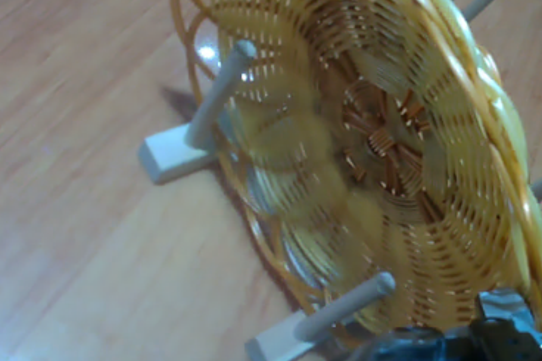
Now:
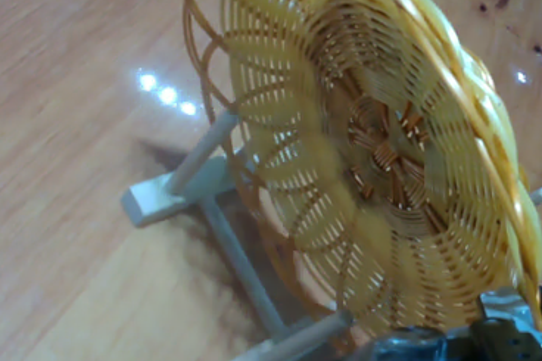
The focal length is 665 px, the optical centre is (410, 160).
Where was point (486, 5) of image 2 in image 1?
out of view
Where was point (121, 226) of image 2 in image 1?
[138, 182]
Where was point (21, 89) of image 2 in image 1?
[26, 32]
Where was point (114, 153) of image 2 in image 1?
[130, 103]
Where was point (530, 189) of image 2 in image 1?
out of view
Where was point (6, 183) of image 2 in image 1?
[10, 136]
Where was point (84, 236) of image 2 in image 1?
[98, 194]
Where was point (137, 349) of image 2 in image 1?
[158, 320]
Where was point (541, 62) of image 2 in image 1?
out of view
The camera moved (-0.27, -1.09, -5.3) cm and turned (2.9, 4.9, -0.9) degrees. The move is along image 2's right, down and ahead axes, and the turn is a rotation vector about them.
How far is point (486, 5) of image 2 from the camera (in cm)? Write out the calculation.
Match in image 1: out of view, so can't triangulate
Depth by eye ≈ 66.2 cm
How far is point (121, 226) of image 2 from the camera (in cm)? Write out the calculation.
Match in image 1: (138, 182)
Lens distortion: small
Corrected for the turn = (138, 182) rotated by (-2.9, -4.9, 0.9) degrees = (68, 212)
Parallax in x = 68 − 121 = -53 px
Pixels from centre = 68 − 410 = -342 px
Depth = (focal length × move right − pixels from centre × move ahead) / parallax = (665 × (-0.27) − (-342) × (-5.3)) / (-53) = (-179.55 − 1812.6) / (-53) = -1992.15 / (-53) = 37.6 cm
